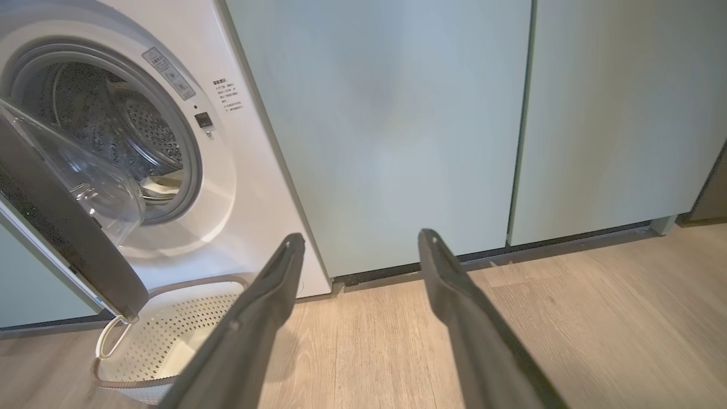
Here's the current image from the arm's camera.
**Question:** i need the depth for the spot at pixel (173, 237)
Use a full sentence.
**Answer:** The range from the camera to the spot at pixel (173, 237) is 59.0 centimeters.

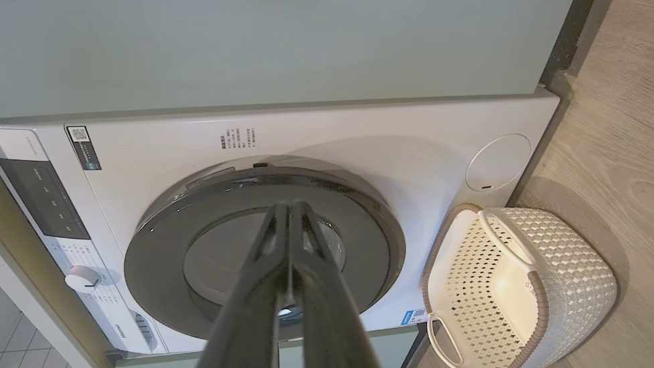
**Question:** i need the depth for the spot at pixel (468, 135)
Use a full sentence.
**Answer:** The range from the camera to the spot at pixel (468, 135) is 50.7 centimeters.

